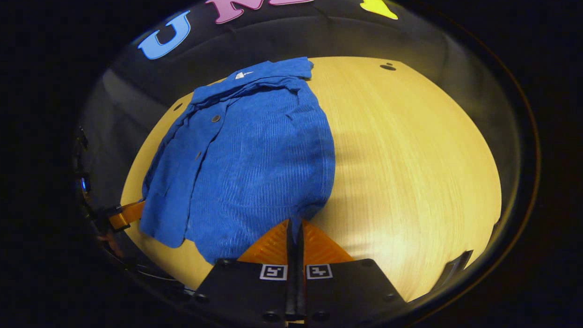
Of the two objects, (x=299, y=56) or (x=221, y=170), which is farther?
(x=299, y=56)

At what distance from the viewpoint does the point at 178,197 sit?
7.58 inches

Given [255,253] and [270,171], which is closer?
[255,253]

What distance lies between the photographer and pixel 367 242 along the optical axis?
0.12 meters

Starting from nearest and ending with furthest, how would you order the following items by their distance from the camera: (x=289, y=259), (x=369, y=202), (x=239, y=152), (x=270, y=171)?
1. (x=289, y=259)
2. (x=369, y=202)
3. (x=270, y=171)
4. (x=239, y=152)

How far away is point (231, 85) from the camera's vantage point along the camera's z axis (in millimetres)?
316

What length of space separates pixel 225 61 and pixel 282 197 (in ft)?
2.16

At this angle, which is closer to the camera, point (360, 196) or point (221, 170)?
point (360, 196)

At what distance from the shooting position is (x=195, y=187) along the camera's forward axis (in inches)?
7.67

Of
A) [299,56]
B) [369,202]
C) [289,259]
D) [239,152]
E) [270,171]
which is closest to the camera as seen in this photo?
[289,259]

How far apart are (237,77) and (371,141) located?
1.695ft

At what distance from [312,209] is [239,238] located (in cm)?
8.8

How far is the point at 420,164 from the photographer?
5.69 inches

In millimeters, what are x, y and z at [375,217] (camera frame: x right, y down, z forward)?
(88, 64, 131)

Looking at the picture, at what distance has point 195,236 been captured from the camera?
5.88 inches

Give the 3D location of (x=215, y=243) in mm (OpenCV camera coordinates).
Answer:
(-89, 104, 134)

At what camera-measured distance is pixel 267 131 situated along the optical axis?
0.747 feet

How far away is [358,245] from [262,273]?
0.11m

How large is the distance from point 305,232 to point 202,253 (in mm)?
135

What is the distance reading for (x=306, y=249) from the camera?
0.303 feet

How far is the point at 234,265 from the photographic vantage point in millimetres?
62

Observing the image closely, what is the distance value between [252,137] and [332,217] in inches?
6.83

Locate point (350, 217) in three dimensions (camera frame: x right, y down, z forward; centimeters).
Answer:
(6.2, 6.4, 13.9)
